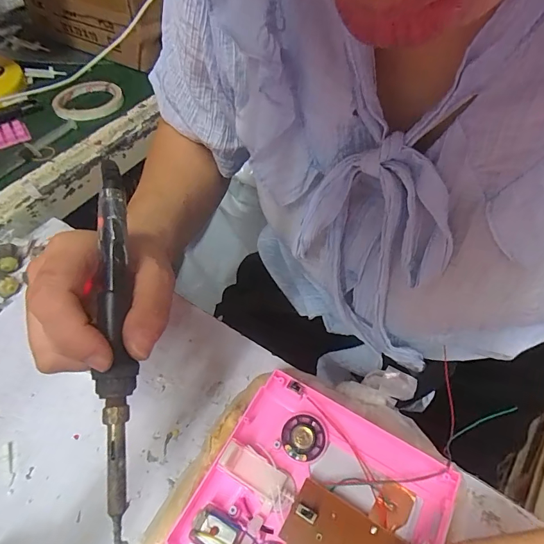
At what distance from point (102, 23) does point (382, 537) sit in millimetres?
758

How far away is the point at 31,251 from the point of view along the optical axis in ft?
1.287

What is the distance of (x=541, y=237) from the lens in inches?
7.94

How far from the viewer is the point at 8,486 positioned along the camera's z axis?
274 mm

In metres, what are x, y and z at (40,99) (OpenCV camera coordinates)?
(-0.344, -0.257, 0.569)

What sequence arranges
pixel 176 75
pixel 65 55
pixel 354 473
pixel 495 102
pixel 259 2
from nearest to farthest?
1. pixel 495 102
2. pixel 259 2
3. pixel 354 473
4. pixel 176 75
5. pixel 65 55

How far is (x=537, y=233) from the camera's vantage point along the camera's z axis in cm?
20.1

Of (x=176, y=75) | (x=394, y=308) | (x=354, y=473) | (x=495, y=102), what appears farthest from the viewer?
(x=176, y=75)

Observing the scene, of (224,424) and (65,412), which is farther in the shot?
(65,412)

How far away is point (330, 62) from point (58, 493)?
33.1 centimetres

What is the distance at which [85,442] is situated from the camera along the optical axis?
0.292 m

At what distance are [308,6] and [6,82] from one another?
2.009ft

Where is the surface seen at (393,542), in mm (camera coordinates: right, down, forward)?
(69, 153, 217)

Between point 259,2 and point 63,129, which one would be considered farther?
point 63,129

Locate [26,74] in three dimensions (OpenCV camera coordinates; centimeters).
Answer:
(-39.5, -31.8, 61.7)

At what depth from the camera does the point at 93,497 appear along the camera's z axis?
0.269 m

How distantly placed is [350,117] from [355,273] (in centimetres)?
11.5

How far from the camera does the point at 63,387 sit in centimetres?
31.5

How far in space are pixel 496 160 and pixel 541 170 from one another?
0.79 inches

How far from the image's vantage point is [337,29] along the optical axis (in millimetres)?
195

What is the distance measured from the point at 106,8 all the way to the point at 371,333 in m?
0.633

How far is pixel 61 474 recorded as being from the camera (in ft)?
0.914

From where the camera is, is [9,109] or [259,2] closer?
[259,2]
